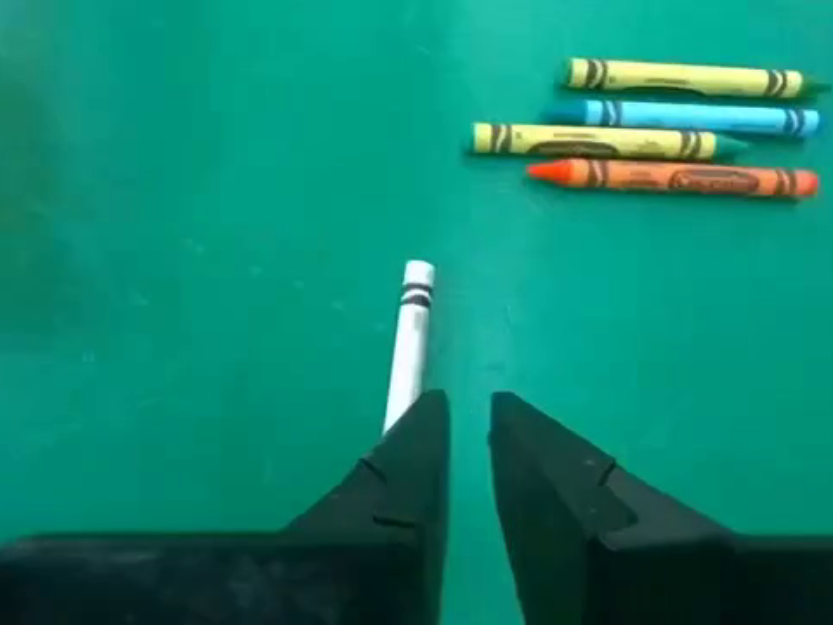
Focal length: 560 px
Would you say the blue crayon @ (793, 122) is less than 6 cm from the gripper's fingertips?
Nope.
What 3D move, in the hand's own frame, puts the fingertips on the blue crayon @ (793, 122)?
Right by 11.1 cm, up by 5.3 cm, forward by 9.6 cm.
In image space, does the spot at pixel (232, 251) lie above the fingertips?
Yep.
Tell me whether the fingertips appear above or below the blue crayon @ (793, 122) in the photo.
Below.
